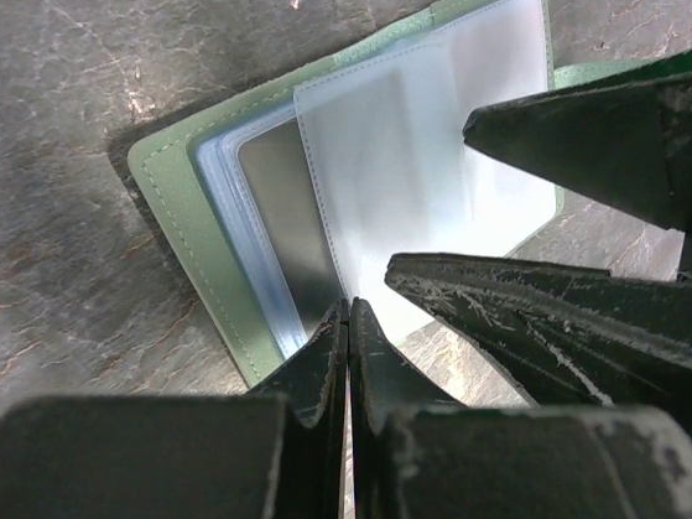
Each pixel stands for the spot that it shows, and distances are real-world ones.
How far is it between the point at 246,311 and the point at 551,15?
0.531ft

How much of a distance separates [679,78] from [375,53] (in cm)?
7.9

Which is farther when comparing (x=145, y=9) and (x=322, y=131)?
(x=322, y=131)

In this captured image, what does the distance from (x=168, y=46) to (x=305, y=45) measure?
0.04m

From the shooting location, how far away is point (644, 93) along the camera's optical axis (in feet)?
0.40

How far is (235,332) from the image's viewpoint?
13.9 centimetres

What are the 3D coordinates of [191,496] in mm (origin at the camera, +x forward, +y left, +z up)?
(30, 10, -15)

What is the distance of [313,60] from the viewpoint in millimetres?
132

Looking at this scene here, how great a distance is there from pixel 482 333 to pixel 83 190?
0.331ft

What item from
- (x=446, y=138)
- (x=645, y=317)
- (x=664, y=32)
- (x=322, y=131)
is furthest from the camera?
(x=664, y=32)

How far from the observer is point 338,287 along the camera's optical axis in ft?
0.51

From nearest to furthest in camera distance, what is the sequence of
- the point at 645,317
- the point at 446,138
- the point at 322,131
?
the point at 645,317
the point at 322,131
the point at 446,138

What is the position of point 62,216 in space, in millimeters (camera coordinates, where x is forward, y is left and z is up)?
(107, 62, 10)

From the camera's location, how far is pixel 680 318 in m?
0.08

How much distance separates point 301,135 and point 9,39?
0.07 metres

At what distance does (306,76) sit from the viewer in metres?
0.13

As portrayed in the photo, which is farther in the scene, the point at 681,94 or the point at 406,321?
the point at 406,321

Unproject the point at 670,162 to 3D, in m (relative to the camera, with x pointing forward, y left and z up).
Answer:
(0.134, -0.092, 0.027)

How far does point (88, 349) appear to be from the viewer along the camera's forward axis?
0.12 metres

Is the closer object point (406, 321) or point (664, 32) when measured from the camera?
point (406, 321)

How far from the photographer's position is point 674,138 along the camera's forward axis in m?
0.13

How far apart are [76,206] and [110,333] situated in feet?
0.11

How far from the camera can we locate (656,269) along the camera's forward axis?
324mm
